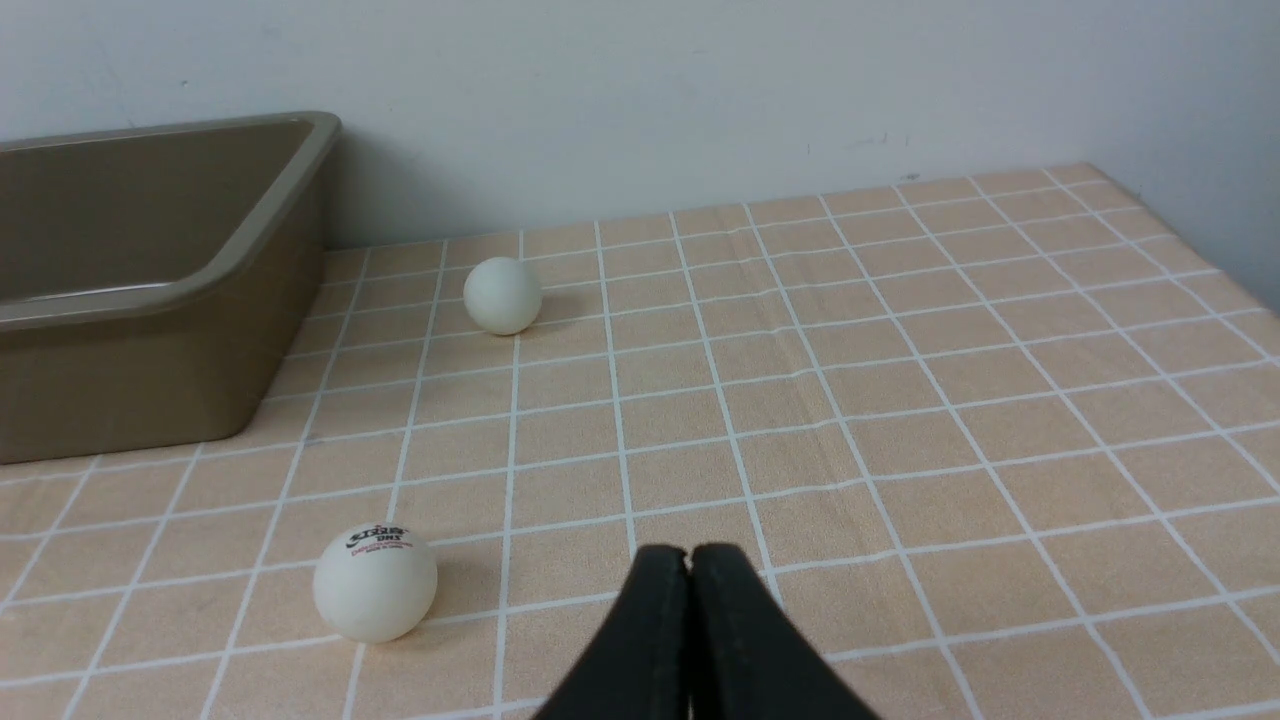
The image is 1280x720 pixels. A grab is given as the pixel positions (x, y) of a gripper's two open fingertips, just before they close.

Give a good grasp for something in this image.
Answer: [[263, 633], [507, 587]]

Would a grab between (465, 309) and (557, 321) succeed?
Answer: Yes

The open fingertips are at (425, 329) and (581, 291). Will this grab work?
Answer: Yes

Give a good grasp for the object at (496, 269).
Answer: [[435, 341], [578, 295]]

